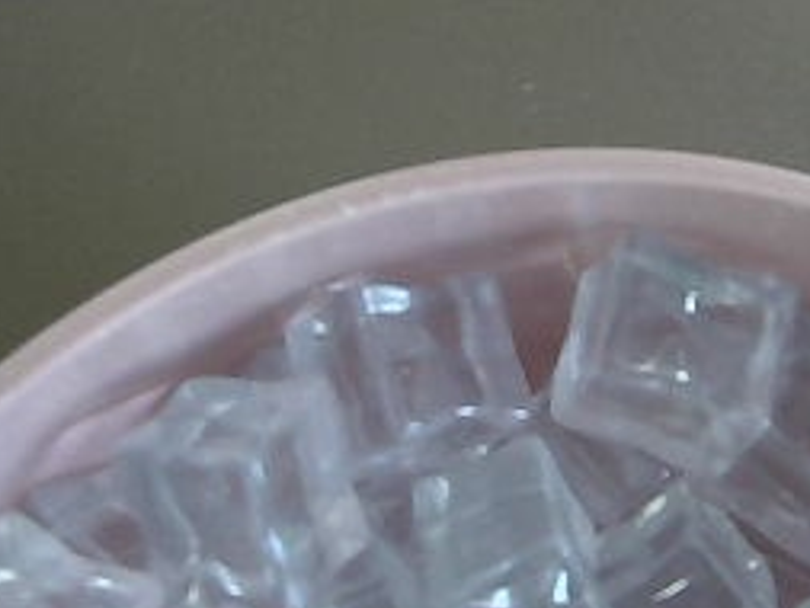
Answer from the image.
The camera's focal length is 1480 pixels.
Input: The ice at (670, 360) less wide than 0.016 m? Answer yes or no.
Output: no
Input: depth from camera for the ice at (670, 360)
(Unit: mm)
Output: 187 mm
